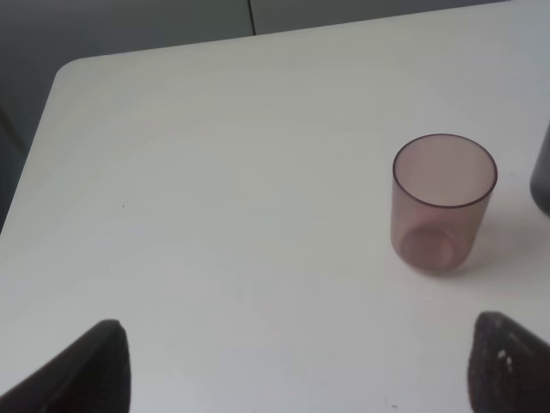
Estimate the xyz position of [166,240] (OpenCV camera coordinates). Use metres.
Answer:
(-0.098, 0.033, 0.474)

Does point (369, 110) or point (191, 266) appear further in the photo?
point (369, 110)

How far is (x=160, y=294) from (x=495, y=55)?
44.5 centimetres

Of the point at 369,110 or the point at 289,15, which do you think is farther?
the point at 289,15

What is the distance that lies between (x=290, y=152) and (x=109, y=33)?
1.427ft

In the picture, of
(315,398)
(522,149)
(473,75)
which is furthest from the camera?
(473,75)

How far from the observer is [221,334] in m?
0.41

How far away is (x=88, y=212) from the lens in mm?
509

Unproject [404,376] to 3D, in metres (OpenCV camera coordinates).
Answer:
(0.092, 0.122, 0.373)

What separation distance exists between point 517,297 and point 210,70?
0.42 m

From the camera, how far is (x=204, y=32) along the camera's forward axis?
81.2 cm

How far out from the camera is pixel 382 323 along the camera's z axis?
0.40 m

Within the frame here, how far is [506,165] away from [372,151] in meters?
0.12

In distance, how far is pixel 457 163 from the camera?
14.99 inches

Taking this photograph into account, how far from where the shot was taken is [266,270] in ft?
1.44

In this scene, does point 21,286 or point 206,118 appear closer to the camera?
point 21,286

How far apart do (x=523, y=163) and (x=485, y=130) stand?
0.173 feet

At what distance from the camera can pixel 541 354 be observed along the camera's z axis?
9.4cm

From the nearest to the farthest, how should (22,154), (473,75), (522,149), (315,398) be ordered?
(315,398) < (522,149) < (473,75) < (22,154)

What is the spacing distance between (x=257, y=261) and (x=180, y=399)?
0.413ft

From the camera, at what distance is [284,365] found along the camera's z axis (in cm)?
38.6

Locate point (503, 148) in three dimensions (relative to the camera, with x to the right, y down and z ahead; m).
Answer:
(0.217, -0.052, 0.500)

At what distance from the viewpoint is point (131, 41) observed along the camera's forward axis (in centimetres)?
81.4
